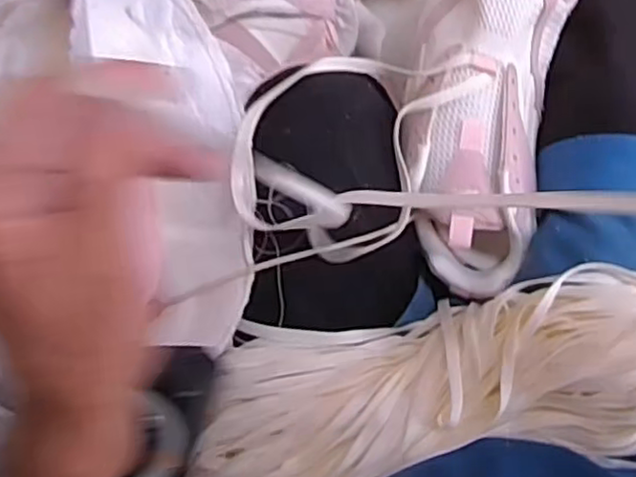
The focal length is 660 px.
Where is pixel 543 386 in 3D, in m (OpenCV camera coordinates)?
(0.146, 0.096, 0.404)

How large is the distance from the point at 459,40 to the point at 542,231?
5.51 inches

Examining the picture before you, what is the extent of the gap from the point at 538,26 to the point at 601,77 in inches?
2.96

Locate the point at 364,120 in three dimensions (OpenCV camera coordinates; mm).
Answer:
(33, -76, 438)

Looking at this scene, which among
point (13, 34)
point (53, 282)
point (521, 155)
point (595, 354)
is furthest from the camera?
point (521, 155)

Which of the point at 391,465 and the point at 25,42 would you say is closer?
the point at 25,42

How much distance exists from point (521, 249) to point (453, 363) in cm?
10.4

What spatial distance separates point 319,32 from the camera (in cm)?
66.5

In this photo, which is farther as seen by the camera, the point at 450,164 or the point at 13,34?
the point at 450,164

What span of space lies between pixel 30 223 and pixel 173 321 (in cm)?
22.3

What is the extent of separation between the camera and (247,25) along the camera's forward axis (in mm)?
631

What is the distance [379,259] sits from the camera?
1.465 ft

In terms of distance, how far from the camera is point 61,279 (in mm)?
219

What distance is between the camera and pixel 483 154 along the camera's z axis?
426 mm

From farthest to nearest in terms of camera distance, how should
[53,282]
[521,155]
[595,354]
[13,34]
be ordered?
[521,155]
[595,354]
[13,34]
[53,282]

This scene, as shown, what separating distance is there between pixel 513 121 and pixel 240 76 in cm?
25.9

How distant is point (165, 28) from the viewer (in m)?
0.389

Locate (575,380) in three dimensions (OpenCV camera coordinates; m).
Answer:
(0.167, 0.092, 0.399)

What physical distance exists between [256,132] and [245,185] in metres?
0.033

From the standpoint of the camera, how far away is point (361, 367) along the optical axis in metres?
0.423

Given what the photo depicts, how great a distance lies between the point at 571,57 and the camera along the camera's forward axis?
0.486 m

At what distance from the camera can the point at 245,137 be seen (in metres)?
0.406

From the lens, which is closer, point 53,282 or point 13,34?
point 53,282
